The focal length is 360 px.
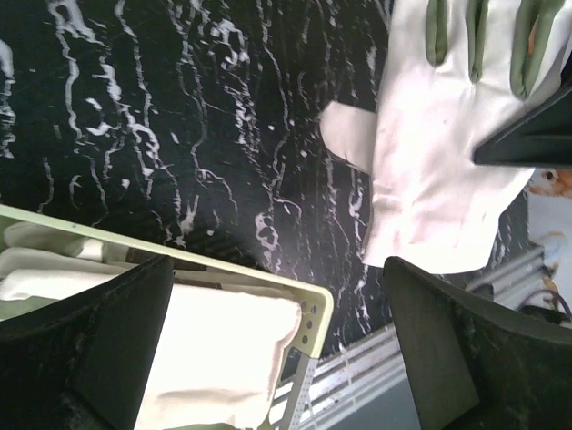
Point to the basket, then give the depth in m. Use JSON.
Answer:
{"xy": [315, 315], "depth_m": 0.335}

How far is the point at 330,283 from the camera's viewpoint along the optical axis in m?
0.440

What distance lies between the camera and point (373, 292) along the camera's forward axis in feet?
1.583

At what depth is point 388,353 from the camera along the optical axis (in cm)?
51.3

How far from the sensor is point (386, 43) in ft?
1.474

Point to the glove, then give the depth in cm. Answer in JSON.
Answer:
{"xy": [440, 160], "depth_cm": 29.7}

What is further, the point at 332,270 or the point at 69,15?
the point at 332,270

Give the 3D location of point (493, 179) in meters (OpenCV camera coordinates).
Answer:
(0.171, -0.029, 0.294)

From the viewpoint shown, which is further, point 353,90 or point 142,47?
point 353,90

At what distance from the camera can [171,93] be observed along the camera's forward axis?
31.8cm

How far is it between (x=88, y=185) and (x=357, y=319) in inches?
13.96

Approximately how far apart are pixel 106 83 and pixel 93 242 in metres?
0.138

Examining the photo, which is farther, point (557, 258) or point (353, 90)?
point (557, 258)

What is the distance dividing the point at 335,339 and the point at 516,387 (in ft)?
1.340

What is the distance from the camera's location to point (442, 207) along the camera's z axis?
0.301m

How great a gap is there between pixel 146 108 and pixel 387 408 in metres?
0.513

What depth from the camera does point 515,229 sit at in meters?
0.671

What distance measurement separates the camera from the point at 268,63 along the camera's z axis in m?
0.366

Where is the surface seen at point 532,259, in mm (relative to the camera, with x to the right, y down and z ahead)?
(497, 89, 720)
